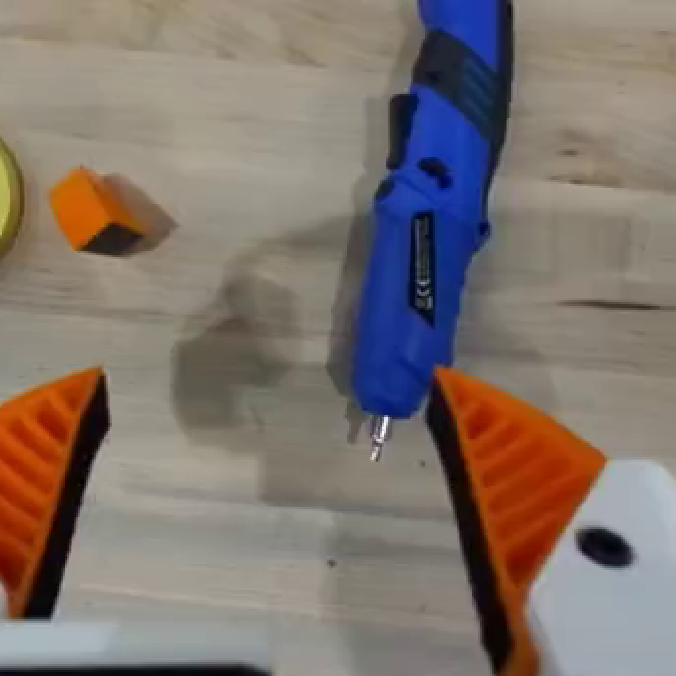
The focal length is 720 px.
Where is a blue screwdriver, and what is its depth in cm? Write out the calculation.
Position in the image: (447, 116)
Endpoints: (375, 220), (487, 238)
Size in pixels = sqrt((487 - 375)^2 + (238 - 220)^2) = 113 px
Physical size ≈ 5.4 cm
Distance from the camera = focal length * physical size / size in pixels = 720 * 5.4 / 113 = 34.4 cm
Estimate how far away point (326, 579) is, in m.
0.387
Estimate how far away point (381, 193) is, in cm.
34.1
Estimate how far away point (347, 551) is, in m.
0.385
